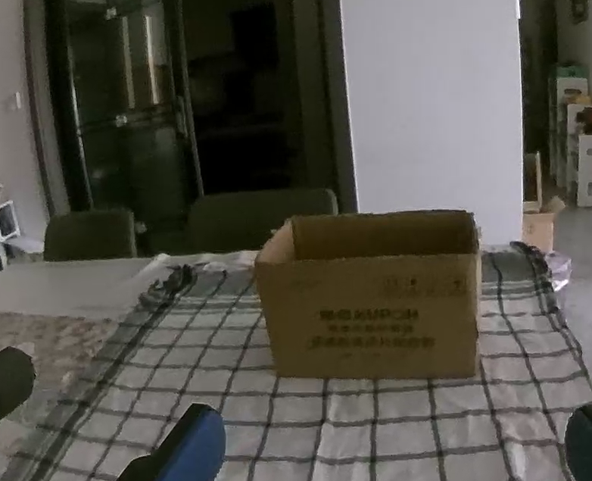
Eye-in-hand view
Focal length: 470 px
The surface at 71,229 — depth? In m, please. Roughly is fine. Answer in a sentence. It's about 1.2 metres away.
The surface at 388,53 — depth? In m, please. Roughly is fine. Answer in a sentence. It's about 1.5 metres away.
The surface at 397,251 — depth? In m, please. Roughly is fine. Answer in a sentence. It's about 0.6 metres away.
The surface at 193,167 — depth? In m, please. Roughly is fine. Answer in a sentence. It's about 2.0 metres away.
